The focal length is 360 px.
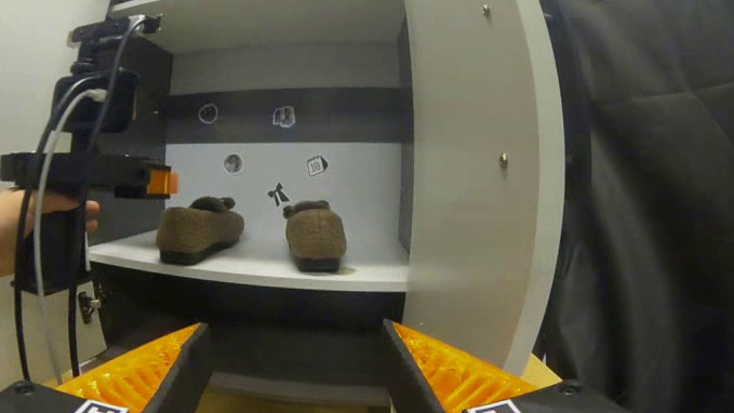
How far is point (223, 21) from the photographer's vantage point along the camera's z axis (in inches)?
18.69

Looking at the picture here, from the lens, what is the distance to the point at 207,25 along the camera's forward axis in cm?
48.0

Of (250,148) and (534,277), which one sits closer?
(534,277)

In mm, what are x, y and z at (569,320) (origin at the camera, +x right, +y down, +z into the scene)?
(677, 420, 933)

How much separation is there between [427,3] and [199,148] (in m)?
0.55

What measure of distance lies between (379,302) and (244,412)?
0.34 m

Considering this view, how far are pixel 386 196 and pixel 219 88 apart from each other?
42.2 cm

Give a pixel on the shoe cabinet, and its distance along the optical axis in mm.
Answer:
[274,5], 445 mm

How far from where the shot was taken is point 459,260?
0.24 meters

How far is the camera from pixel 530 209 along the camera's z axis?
0.14 m

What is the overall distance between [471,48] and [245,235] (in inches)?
23.09

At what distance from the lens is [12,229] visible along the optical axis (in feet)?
0.43

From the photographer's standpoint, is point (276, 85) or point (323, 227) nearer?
point (323, 227)

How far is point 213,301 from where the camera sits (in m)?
0.64

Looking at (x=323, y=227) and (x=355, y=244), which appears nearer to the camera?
(x=323, y=227)

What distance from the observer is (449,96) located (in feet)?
0.83

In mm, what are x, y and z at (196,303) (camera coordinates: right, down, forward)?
(-348, 239, 637)

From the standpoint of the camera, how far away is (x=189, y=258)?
398mm
